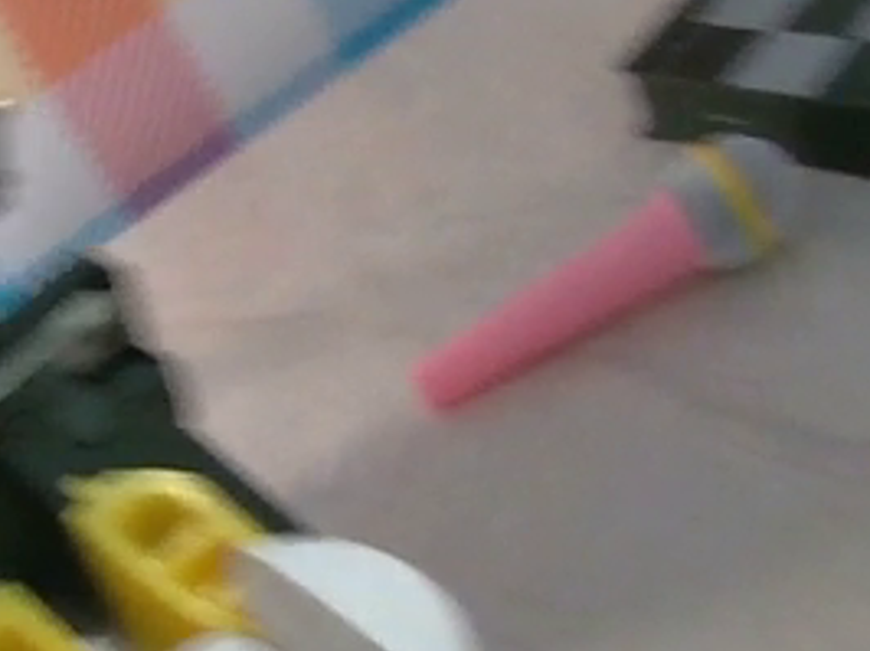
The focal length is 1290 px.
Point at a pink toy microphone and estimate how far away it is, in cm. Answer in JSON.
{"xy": [721, 211], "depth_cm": 51.5}
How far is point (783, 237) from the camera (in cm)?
54.7
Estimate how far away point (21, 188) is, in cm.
79.3
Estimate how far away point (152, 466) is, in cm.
21.4
